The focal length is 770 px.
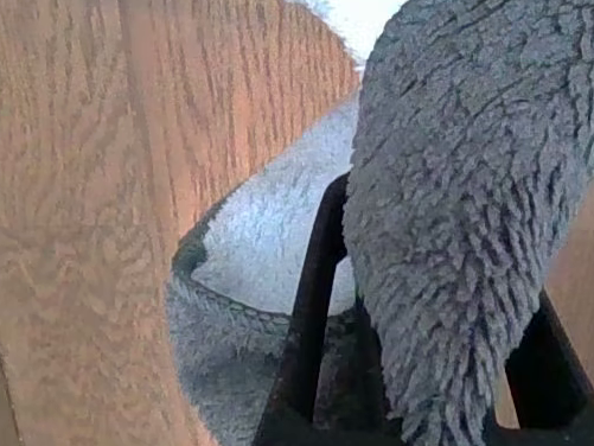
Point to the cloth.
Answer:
(495,151)

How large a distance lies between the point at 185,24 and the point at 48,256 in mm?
180

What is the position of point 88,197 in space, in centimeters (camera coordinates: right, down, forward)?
(-13.1, -1.5, 49.3)

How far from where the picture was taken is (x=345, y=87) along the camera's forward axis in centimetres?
45.6

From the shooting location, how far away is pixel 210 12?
0.44m

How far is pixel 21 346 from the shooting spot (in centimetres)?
54.2

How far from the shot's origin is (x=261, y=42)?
1.473 ft

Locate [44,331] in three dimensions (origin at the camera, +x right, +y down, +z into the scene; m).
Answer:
(-0.172, 0.074, 0.535)

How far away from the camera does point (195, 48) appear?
45.2 cm

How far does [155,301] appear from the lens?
0.52m

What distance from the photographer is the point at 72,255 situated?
1.676 ft

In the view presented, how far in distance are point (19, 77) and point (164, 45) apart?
0.293 ft

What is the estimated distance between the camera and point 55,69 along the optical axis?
46.2 cm
